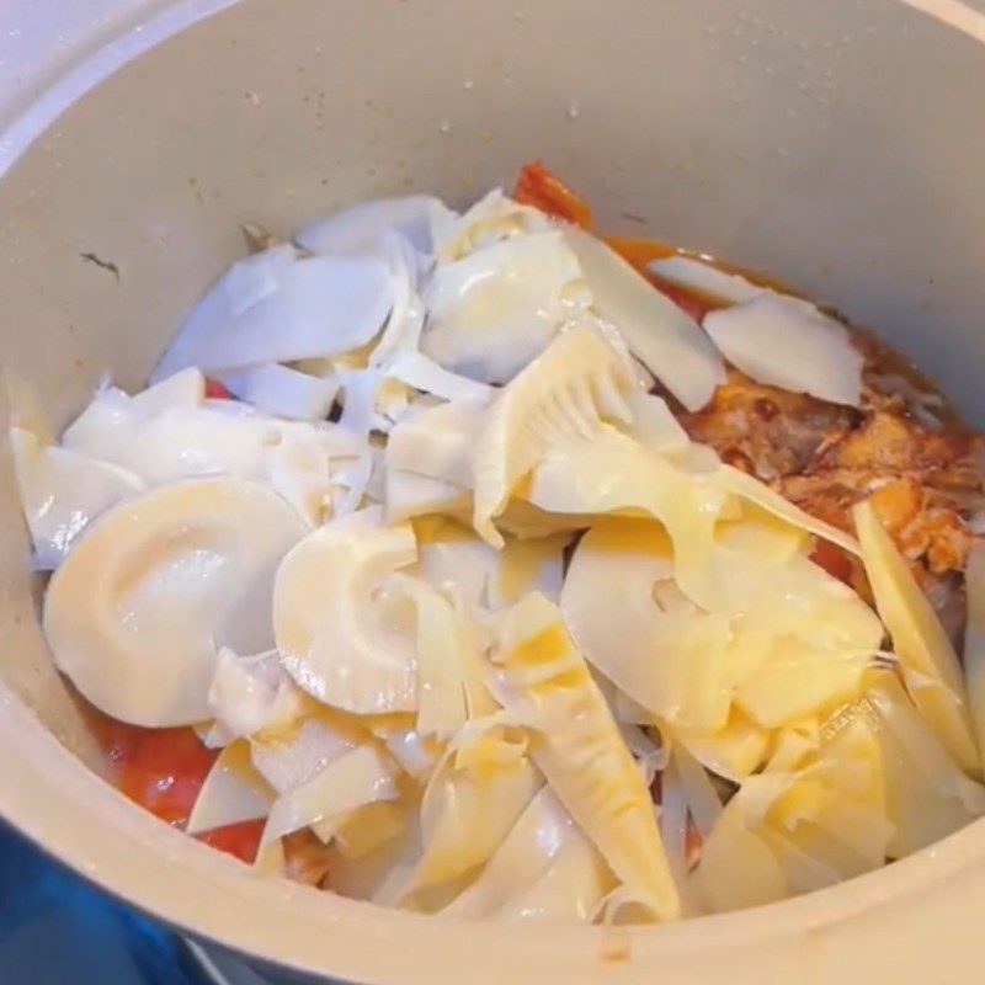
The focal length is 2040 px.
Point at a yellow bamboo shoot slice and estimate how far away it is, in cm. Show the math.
Location: (584, 751)
Edge pixels: (515, 606), (665, 919)
Span in pixels = sqrt((665 - 515)^2 + (919 - 606)^2) = 347 px
Actual span ≈ 8.0 cm
Depth = focal length * actual span / span in pixels = 2040 * 8.0 / 347 = 47.0 cm
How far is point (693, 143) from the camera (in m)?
0.620
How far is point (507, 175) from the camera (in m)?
0.633
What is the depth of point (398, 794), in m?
0.486
